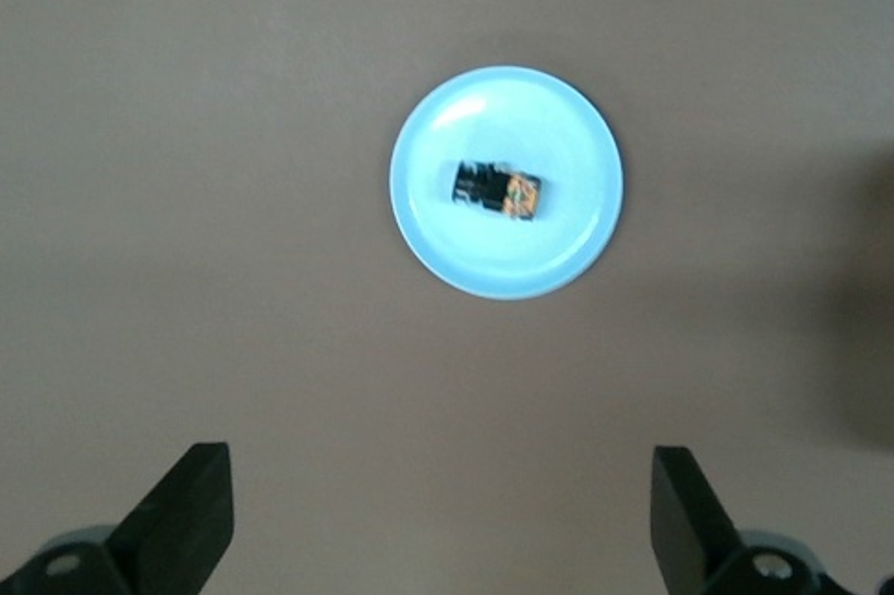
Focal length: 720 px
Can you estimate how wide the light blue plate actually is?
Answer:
7 in
